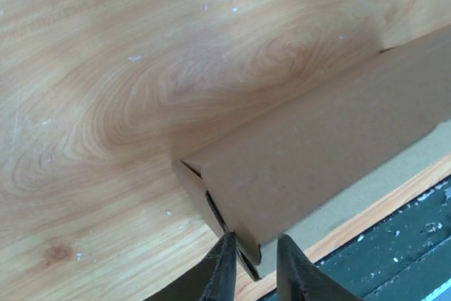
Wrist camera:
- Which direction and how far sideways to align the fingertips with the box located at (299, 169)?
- 1.9 centimetres right
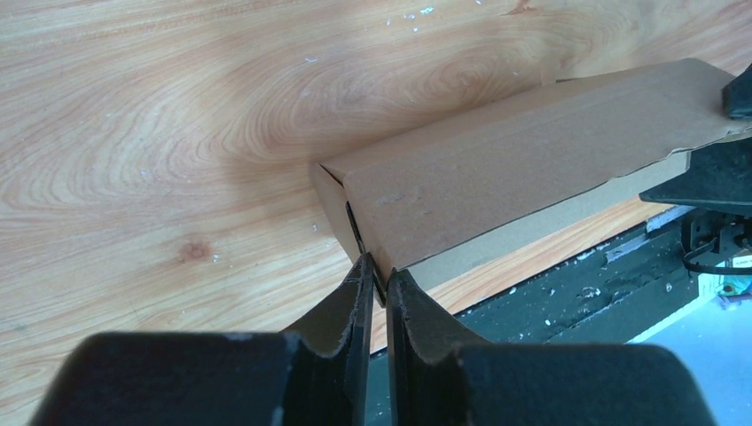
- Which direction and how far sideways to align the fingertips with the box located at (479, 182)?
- 3.9 centimetres right
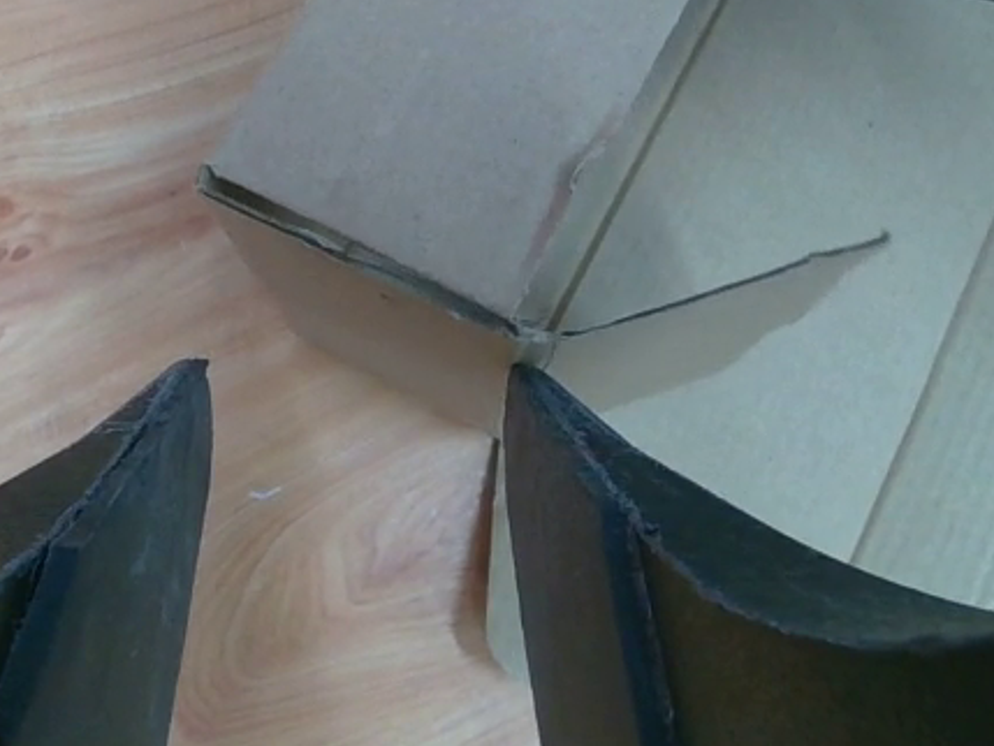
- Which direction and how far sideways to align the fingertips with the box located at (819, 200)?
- 11.6 centimetres right
